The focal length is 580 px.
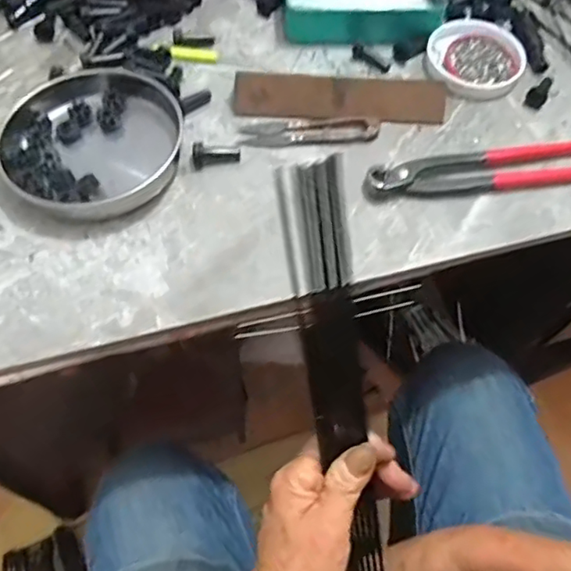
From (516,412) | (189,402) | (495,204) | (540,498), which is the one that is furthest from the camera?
(189,402)

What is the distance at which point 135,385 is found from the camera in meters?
1.02

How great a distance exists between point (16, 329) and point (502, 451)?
0.42 metres

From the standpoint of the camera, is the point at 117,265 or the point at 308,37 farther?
the point at 308,37

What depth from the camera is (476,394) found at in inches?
22.65

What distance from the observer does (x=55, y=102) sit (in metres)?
0.48

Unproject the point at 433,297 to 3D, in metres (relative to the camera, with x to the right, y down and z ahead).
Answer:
(0.310, 0.024, 1.201)

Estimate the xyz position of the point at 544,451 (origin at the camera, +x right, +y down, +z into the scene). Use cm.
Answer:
(25.2, 16.1, 56.2)

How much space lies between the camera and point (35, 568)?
95.9cm

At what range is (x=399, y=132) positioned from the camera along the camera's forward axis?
496 millimetres

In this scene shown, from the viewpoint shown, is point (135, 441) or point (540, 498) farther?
point (135, 441)

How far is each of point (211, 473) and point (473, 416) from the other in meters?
0.26

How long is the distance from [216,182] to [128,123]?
10.3cm

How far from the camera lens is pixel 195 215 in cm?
45.2

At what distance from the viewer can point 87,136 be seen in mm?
483

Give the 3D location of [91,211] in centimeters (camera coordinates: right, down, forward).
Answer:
(-14.4, -5.5, 43.0)

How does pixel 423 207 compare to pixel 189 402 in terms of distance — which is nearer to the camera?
pixel 423 207

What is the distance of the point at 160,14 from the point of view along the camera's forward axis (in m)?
0.56

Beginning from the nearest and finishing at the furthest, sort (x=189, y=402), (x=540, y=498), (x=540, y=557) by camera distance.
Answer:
(x=540, y=557) → (x=540, y=498) → (x=189, y=402)

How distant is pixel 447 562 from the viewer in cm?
43.5

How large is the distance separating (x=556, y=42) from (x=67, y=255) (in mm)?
497

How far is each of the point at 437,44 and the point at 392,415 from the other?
0.39 meters

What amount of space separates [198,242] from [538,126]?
32.3 cm
